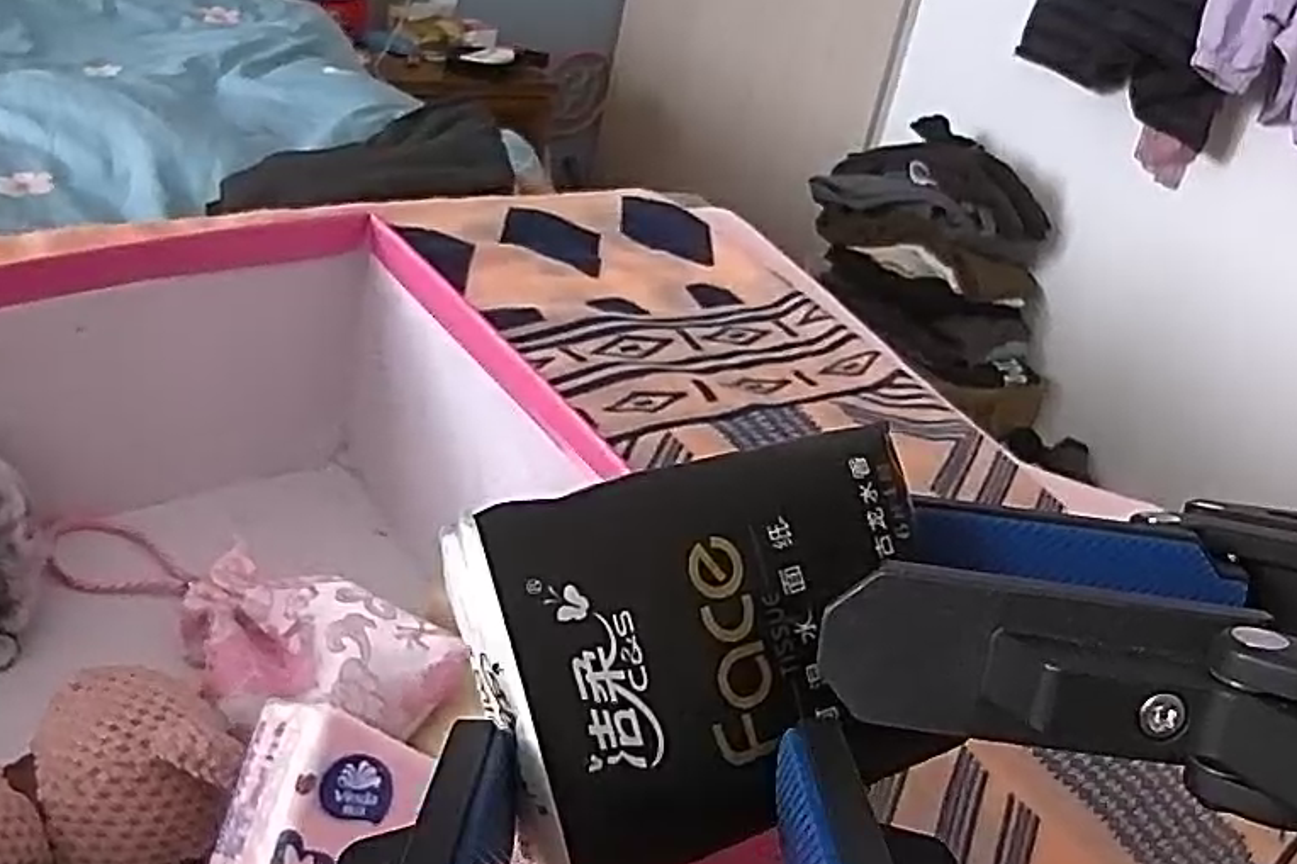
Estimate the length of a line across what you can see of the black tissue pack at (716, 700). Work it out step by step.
Actual size: about 4.6 cm
Edges: (659, 469), (751, 837)
Apparent size = sqrt((751 - 659)^2 + (837 - 469)^2) = 379 px
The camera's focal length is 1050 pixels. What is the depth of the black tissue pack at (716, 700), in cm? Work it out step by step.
Depth = focal length * actual size / apparent size = 1050 * 4.6 / 379 = 12.7 cm
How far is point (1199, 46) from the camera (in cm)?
117.3
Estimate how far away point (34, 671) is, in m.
0.274
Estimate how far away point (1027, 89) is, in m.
1.586
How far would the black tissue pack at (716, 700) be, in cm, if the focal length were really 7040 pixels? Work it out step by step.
Depth = focal length * actual size / apparent size = 7040 * 4.6 / 379 = 85.4 cm
